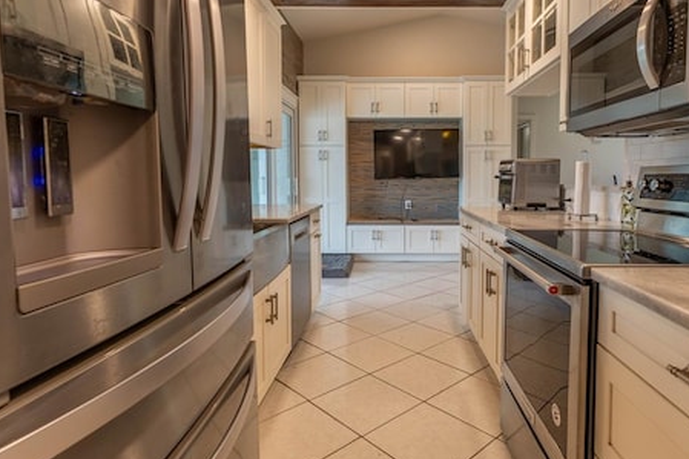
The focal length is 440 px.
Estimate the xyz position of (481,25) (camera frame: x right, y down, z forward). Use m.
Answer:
(1.75, -2.60, 5.30)

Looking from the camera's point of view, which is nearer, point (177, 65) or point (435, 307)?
point (177, 65)

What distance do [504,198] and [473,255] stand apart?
23.1 inches

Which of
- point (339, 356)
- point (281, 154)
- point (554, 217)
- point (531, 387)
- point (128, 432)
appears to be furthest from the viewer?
point (281, 154)

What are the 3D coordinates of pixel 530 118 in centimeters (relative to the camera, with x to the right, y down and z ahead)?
(286, -170, 638)

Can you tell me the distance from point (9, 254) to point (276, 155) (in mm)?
4447

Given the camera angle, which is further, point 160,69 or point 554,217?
point 554,217

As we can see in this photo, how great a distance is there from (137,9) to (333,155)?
4658 millimetres

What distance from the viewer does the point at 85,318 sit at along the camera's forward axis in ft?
2.14

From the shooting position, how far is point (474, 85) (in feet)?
16.7

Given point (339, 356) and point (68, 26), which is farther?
point (339, 356)

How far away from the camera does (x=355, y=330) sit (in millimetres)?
3228

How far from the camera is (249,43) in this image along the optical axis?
2.62 m

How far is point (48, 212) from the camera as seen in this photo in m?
0.71

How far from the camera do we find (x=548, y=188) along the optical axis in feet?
8.90

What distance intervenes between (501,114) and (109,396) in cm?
519

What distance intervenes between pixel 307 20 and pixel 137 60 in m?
4.74

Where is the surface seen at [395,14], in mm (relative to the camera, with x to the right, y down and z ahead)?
(617, -2566, 5051)

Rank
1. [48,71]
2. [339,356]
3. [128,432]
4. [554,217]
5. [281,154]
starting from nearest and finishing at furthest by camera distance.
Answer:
[48,71]
[128,432]
[554,217]
[339,356]
[281,154]

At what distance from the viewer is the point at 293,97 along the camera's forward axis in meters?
5.07

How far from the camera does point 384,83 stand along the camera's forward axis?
207 inches

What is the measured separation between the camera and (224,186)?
1.08m

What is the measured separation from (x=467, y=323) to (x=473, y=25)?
160 inches
